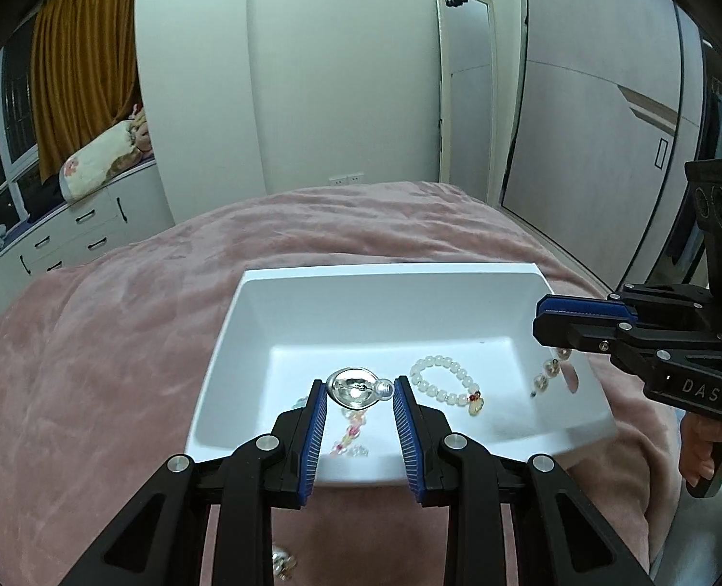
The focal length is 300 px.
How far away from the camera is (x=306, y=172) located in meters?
1.165

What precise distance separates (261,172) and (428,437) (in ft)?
3.657

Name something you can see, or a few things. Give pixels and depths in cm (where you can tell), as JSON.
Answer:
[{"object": "wardrobe wall", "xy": [353, 102], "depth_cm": 103.5}, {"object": "white bead bracelet", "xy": [442, 379]}, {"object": "pastel bead bracelet", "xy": [351, 432]}, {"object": "silver earring", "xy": [356, 393], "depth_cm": 11.8}, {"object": "white box", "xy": [237, 347], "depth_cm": 23.0}, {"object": "pink blanket", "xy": [88, 367]}]

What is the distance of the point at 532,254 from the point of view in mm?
390

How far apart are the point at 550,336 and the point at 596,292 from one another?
1.104 feet

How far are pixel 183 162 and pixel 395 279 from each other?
0.983 meters

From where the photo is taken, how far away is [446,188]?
0.602 m

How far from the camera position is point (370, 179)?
1.313 metres

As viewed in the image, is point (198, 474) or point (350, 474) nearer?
point (198, 474)

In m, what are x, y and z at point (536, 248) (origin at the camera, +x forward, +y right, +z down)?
(0.405, 0.276, -0.075)

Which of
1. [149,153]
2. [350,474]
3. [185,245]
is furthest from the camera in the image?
[149,153]

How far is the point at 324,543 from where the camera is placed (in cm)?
16.9

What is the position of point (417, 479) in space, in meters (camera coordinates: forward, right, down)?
(0.067, 0.015, 0.050)

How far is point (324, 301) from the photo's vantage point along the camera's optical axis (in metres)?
0.274

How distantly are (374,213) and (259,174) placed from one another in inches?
27.91

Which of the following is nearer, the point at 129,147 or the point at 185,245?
the point at 185,245

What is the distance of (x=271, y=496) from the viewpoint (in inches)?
2.40

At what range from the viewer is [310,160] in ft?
3.728
